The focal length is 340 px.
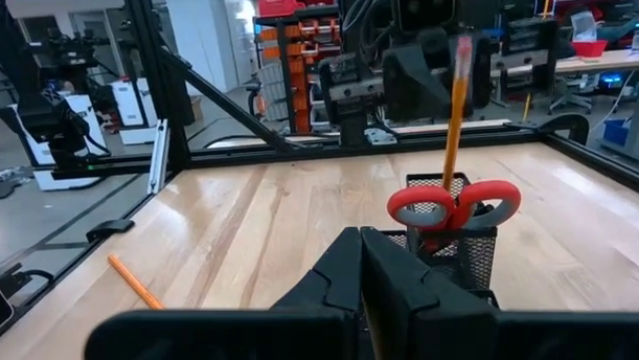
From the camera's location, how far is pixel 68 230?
90.50 inches

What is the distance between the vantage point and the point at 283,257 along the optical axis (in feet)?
1.275

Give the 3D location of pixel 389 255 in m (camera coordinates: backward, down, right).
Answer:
(-0.080, 0.018, 0.017)

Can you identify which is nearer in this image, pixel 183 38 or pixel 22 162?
pixel 22 162

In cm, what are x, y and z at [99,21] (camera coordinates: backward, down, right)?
(-417.2, -195.3, -270.8)

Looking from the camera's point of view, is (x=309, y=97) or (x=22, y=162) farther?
(x=22, y=162)

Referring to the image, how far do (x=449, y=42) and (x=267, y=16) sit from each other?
245.8 cm

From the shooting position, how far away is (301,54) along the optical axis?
2.485 meters

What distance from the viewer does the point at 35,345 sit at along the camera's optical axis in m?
0.304

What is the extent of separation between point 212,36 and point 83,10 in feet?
4.989

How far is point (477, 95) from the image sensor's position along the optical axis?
0.849 feet

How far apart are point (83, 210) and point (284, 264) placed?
2.829m

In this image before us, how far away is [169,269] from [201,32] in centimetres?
506.9

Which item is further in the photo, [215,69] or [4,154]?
[215,69]

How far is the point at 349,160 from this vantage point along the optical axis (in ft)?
2.173

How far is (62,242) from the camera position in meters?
2.171

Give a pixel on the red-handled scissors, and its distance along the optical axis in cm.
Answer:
[454, 205], 20.3 cm

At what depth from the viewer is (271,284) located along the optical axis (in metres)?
0.349
